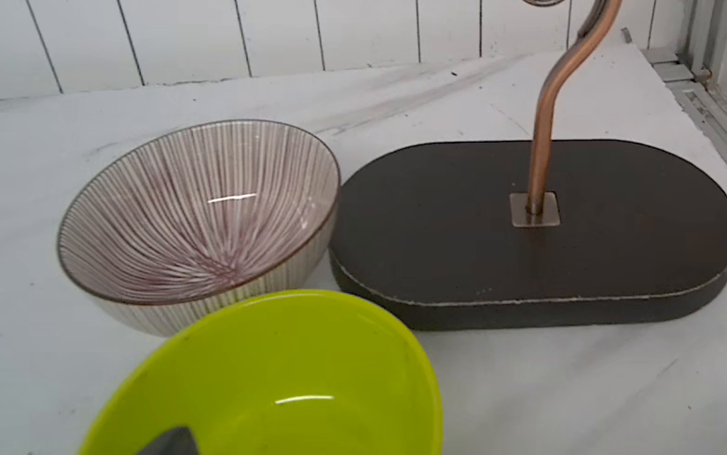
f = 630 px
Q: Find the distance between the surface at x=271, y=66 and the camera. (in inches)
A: 20.3 in
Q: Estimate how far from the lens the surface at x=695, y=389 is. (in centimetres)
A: 27.2 cm
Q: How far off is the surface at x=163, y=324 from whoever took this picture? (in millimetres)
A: 275 mm
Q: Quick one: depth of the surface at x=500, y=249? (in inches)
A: 12.5 in
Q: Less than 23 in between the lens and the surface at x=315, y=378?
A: yes
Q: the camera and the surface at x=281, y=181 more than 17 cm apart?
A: yes
